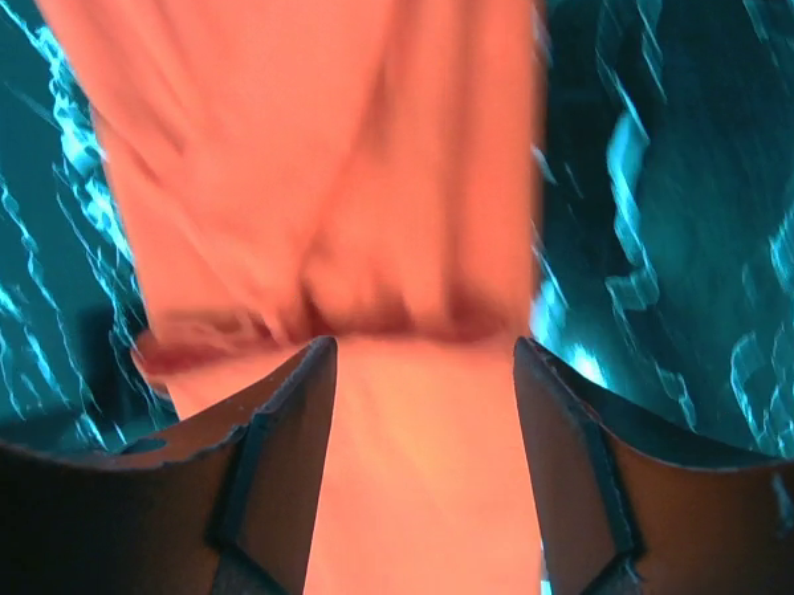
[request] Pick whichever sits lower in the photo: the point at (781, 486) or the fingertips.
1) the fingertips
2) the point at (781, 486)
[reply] 2
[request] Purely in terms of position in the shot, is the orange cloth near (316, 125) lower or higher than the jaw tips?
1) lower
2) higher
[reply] 2
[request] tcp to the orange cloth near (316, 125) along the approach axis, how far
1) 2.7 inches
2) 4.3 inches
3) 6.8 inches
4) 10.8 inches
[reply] 2
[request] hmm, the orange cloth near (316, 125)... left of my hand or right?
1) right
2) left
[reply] 2
